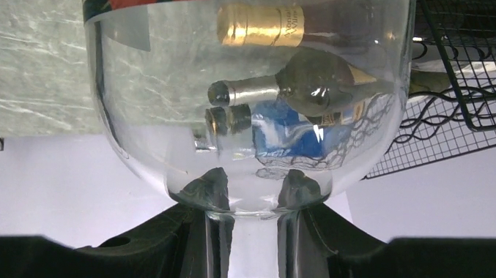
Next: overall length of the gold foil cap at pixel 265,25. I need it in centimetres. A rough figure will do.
2
